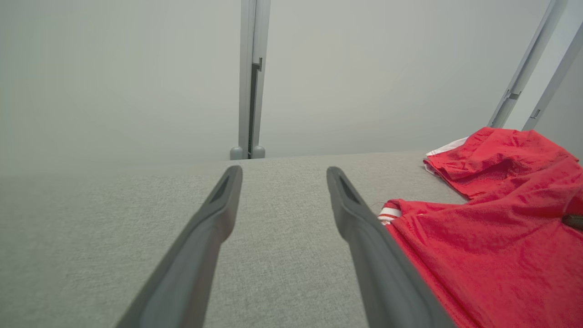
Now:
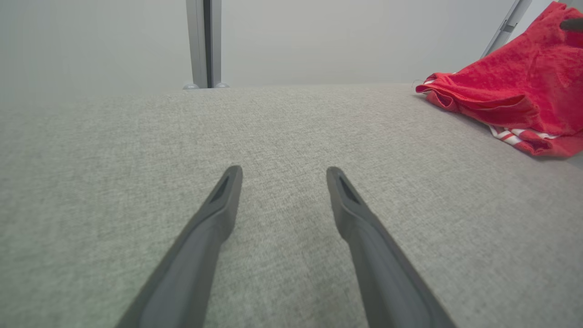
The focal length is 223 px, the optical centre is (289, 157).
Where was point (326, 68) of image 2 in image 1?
[341, 134]
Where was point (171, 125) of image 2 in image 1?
hidden
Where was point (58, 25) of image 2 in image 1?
[157, 109]
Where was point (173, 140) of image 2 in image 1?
hidden
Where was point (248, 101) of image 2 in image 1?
[274, 172]
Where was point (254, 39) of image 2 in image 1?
[285, 116]
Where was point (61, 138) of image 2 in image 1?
[181, 191]
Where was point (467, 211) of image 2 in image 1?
hidden
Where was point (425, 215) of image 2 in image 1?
hidden
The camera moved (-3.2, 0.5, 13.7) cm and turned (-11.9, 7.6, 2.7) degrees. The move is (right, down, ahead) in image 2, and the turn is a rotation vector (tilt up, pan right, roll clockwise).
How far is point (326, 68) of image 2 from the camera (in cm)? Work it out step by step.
In image 1: (341, 134)
Lens distortion: small
Corrected for the turn = (341, 134) rotated by (11.9, -7.6, -2.7) degrees = (310, 85)
Shift in y = 85 − 68 = 17 px
Pixels from centre = 85 − 157 = -72 px
Depth = (focal length × move down − pixels from centre × move ahead) / shift = (223 × 0.5 − (-72) × 13.7) / 17 = (111.5 − (-986.4)) / 17 = 1097.9 / 17 = 64.6 cm
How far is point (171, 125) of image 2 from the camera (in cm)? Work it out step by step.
In image 1: hidden, so can't triangulate
Estimated depth ≈ 16.5 cm
